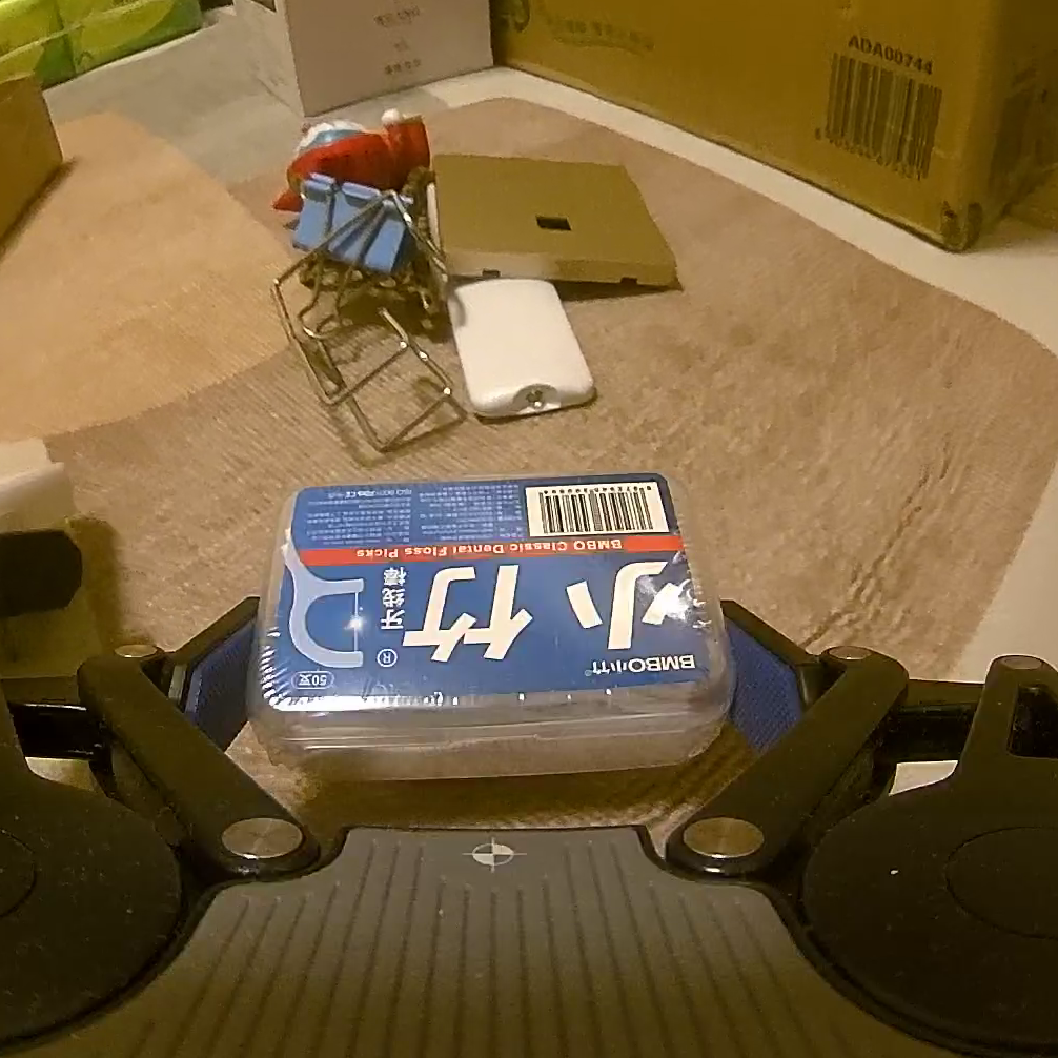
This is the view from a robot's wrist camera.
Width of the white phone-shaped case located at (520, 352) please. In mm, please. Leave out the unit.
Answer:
38
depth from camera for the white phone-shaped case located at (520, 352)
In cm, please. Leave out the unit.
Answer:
25.3
